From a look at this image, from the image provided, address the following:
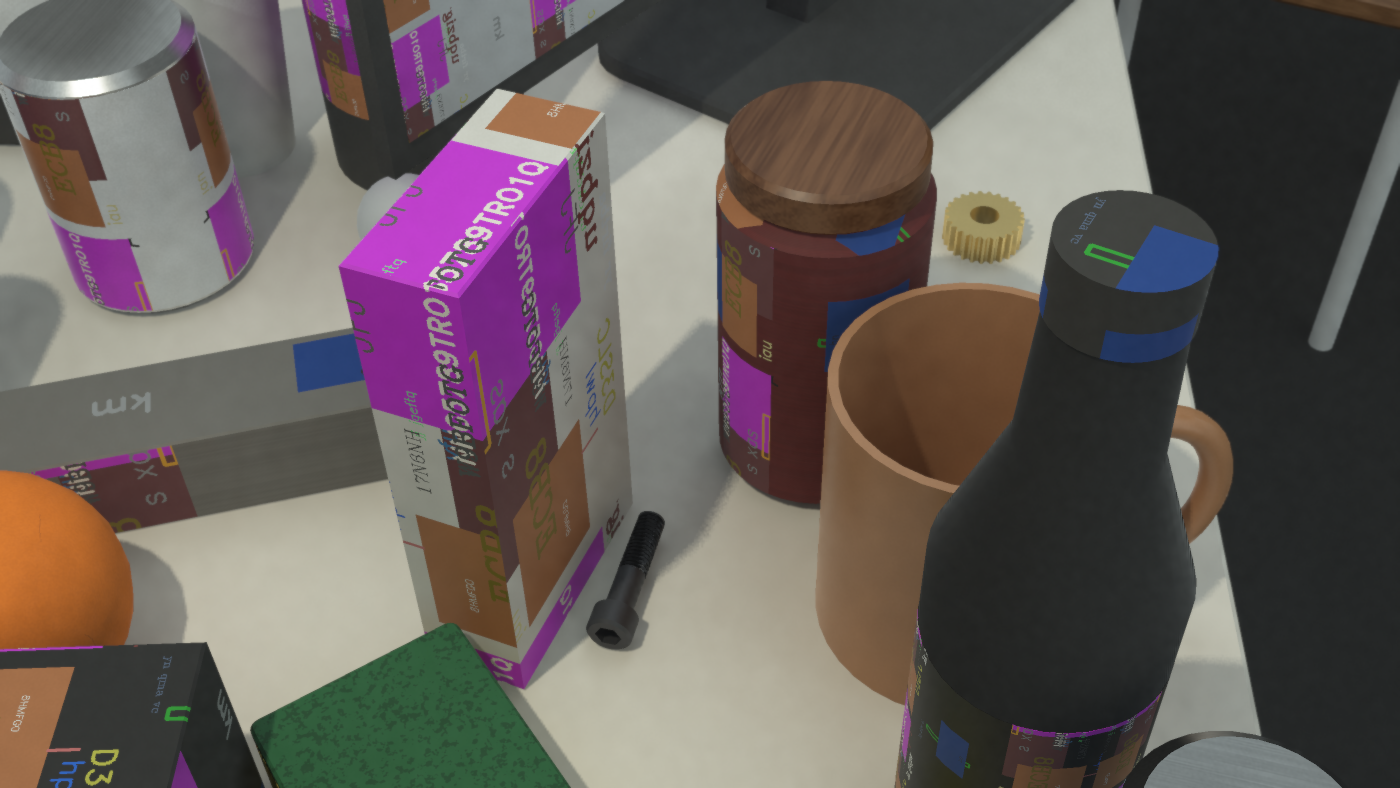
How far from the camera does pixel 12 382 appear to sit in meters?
0.60

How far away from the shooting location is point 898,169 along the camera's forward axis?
458 mm

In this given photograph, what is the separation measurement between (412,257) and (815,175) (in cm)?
13.1

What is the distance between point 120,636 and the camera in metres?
0.47

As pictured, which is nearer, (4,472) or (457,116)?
(4,472)

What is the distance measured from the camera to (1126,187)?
2.211ft

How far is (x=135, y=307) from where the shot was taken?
617 millimetres

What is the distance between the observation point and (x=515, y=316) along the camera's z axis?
409 mm

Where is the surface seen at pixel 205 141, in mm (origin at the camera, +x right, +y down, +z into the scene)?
(-190, -97, 593)

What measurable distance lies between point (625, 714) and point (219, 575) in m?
0.15

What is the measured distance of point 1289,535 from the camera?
1646 mm

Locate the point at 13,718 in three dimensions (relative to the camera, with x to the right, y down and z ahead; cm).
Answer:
(-17.7, 8.4, 39.7)

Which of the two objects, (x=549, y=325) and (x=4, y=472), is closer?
(x=549, y=325)

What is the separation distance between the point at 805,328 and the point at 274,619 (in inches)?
7.94

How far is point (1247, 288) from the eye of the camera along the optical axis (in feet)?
6.35

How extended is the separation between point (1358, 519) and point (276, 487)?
4.634ft

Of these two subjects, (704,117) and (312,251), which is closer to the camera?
(312,251)

